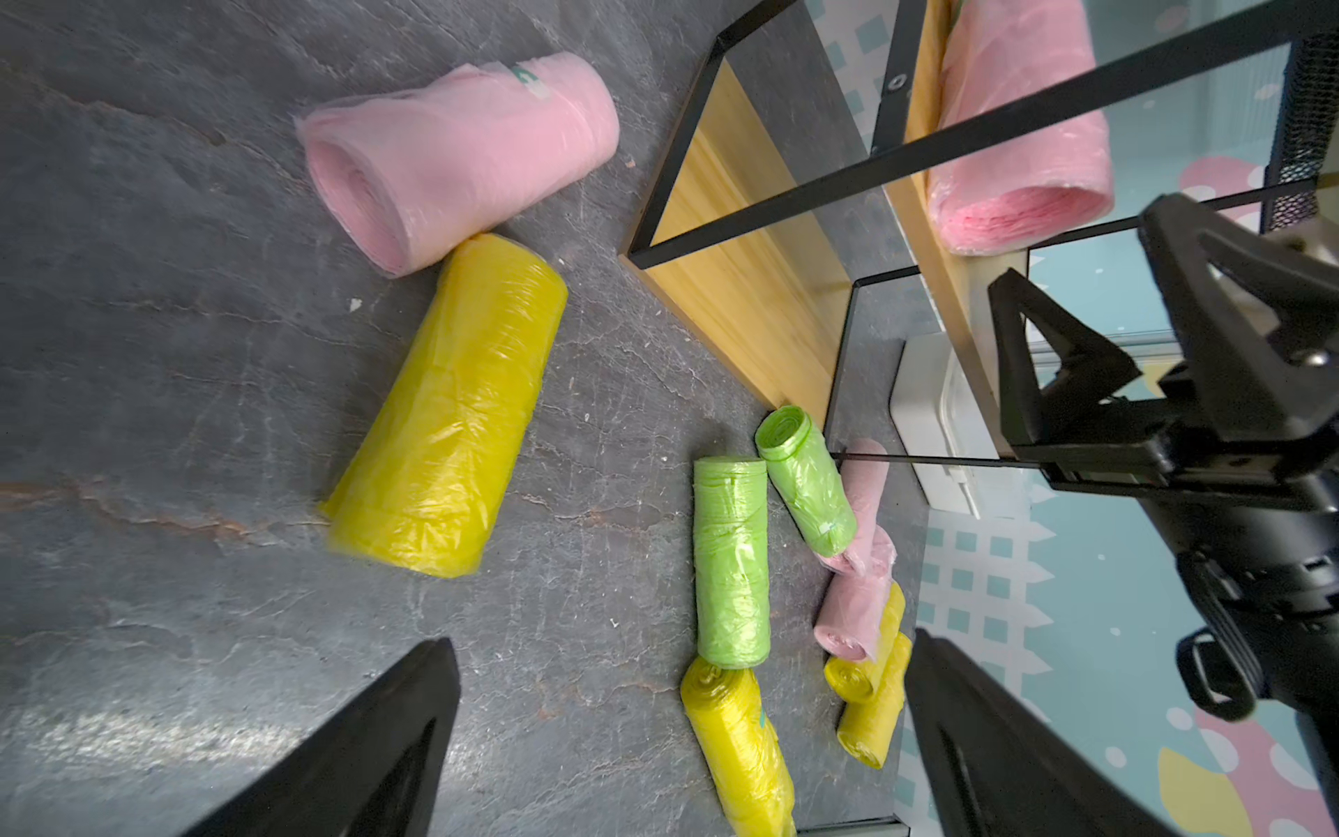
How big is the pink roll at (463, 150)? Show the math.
Real size ≈ 13.9 cm
Edge pixels: (326, 205), (608, 92)
Size in the image = sqrt((608 - 326)^2 + (205 - 92)^2) = 304 px
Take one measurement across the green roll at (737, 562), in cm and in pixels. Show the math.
Real size ≈ 5.0 cm
Edge pixels: (695, 563), (767, 562)
Size in the image = sqrt((767 - 695)^2 + (563 - 562)^2) = 72 px
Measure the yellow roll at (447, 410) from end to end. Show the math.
Real size ≈ 12.8 cm
Edge pixels: (390, 563), (511, 242)
Size in the image = sqrt((511 - 390)^2 + (563 - 242)^2) = 343 px
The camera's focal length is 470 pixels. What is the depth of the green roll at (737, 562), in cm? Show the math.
Depth = focal length * real size / size in the image = 470 * 5.0 / 72 = 32.6 cm
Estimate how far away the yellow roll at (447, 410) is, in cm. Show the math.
Depth = focal length * real size / size in the image = 470 * 12.8 / 343 = 17.5 cm
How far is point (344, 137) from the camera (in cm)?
16.2
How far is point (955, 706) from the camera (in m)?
0.075
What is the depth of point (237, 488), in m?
0.170
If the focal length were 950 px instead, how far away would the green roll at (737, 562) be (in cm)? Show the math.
Depth = focal length * real size / size in the image = 950 * 5.0 / 72 = 66.0 cm
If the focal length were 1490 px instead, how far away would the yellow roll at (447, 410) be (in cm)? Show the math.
Depth = focal length * real size / size in the image = 1490 * 12.8 / 343 = 55.6 cm
